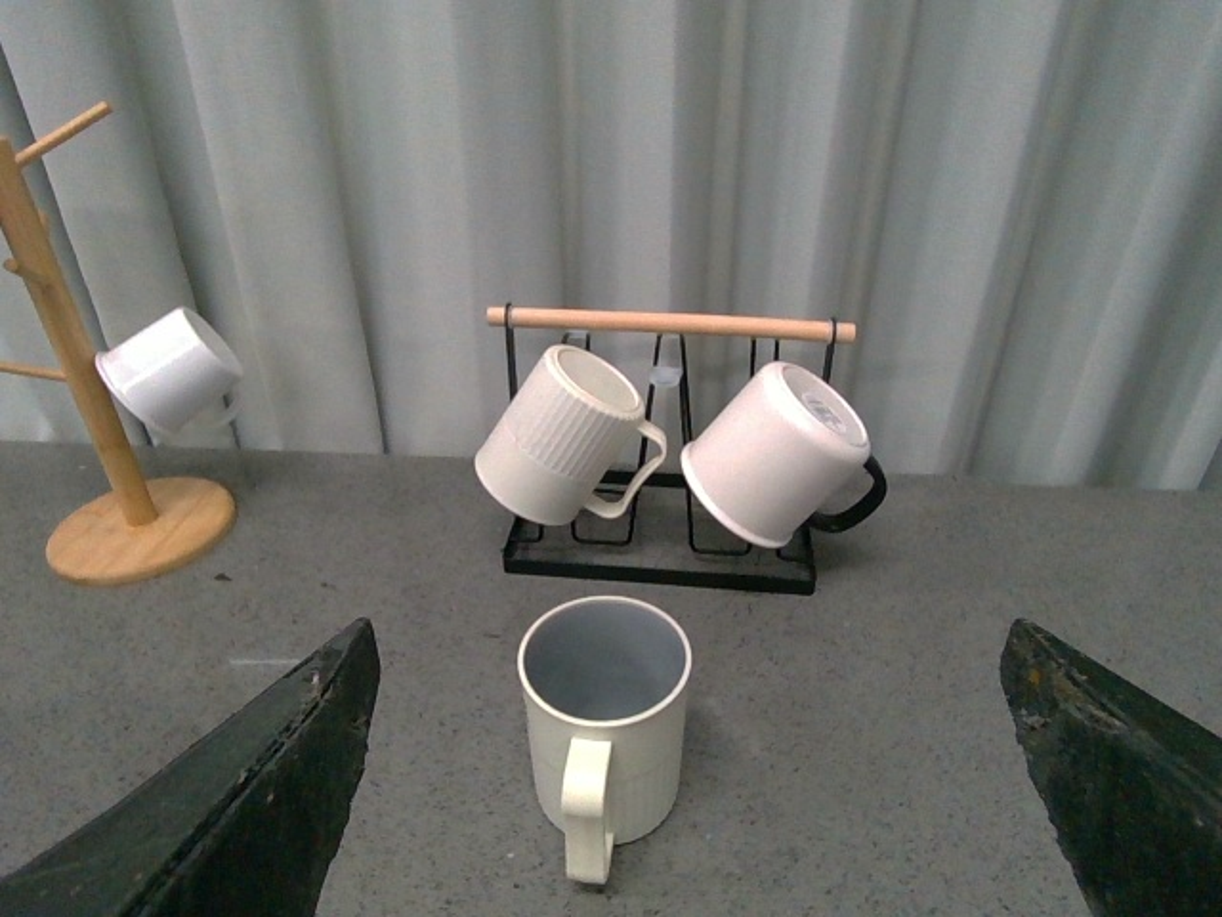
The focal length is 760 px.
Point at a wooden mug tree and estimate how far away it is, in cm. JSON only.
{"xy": [149, 526], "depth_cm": 59.1}
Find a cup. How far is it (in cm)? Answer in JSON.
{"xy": [604, 660], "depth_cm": 41.3}
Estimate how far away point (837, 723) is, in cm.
44.0
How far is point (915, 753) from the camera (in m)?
0.42
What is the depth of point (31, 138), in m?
0.57
